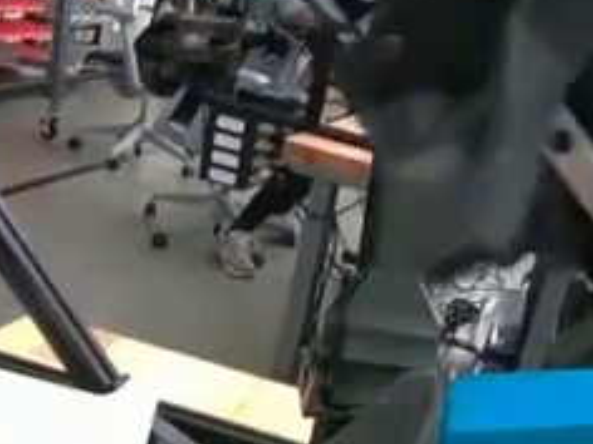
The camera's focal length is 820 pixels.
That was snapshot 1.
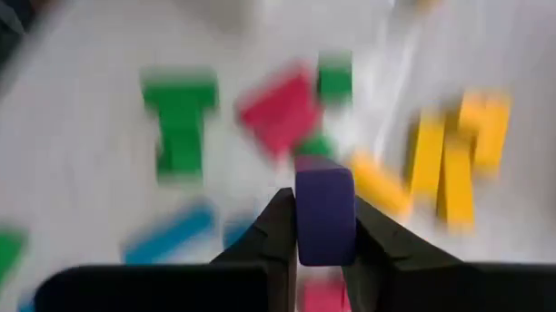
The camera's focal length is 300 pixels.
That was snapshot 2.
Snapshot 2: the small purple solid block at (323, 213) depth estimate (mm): 76
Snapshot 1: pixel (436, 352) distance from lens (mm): 515
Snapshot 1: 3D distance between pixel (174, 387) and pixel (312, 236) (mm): 1232
